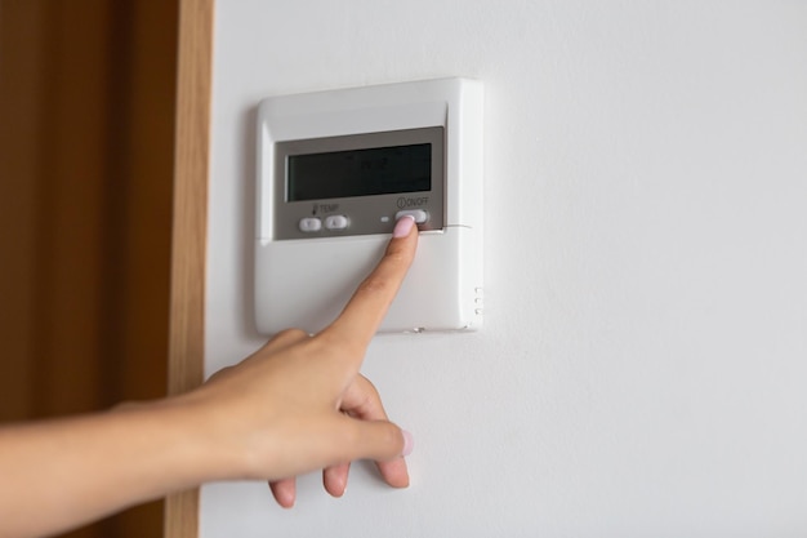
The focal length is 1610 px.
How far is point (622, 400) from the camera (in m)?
0.728
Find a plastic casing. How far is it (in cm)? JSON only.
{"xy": [348, 259], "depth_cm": 77.6}
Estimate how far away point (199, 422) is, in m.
0.603
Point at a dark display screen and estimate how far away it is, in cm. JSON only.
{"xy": [360, 172], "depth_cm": 77.9}
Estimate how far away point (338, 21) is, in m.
0.803
